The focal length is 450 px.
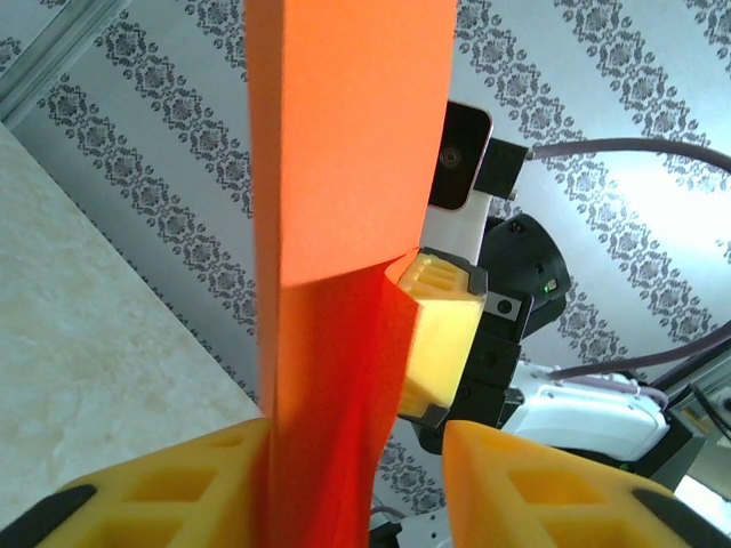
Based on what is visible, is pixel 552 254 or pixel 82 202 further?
pixel 82 202

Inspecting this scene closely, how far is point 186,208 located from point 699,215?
2.516 ft

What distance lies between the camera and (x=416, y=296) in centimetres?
11.4

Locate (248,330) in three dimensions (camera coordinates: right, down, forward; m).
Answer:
(-0.183, 0.088, 0.749)

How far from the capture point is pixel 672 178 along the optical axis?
62.8cm

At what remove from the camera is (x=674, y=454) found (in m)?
0.372

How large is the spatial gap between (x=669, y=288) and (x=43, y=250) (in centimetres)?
86.4

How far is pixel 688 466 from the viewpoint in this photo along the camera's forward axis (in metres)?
0.382

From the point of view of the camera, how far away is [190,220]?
0.716 m

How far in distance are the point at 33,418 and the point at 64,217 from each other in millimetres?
328

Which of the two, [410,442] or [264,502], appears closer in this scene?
[264,502]

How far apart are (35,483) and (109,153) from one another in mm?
511

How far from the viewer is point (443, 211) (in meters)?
0.192

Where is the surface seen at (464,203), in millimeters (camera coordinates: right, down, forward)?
(44, -31, 187)

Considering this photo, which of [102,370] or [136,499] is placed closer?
[136,499]

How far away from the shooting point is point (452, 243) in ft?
0.647

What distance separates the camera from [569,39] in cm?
60.2

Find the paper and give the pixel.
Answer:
(343, 172)
